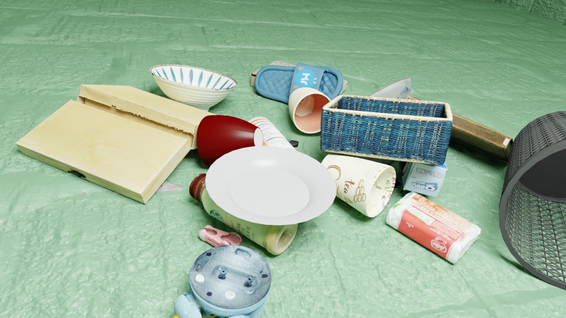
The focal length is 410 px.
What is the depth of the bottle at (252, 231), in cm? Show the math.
Edge pixels: (189, 187), (291, 242)
Real span: about 16.0 cm
Span in pixels = sqrt((291 - 189)^2 + (242 - 187)^2) = 116 px
Distance = focal length * real span / span in pixels = 410 * 16.0 / 116 = 56.6 cm
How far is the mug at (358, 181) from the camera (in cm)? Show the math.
Edge pixels: (321, 163), (395, 181)
Real span: about 12.0 cm
Span in pixels = sqrt((395 - 321)^2 + (181 - 163)^2) = 76 px
Distance = focal length * real span / span in pixels = 410 * 12.0 / 76 = 64.7 cm
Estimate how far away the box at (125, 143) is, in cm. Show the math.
Edge pixels: (17, 145), (211, 113)
Real span: about 33.7 cm
Span in pixels = sqrt((211 - 17)^2 + (145 - 113)^2) = 197 px
Distance = focal length * real span / span in pixels = 410 * 33.7 / 197 = 70.1 cm
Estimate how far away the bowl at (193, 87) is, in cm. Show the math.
Edge pixels: (149, 68), (229, 93)
Real span: about 17.2 cm
Span in pixels = sqrt((229 - 149)^2 + (93 - 68)^2) = 84 px
Distance = focal length * real span / span in pixels = 410 * 17.2 / 84 = 84.0 cm
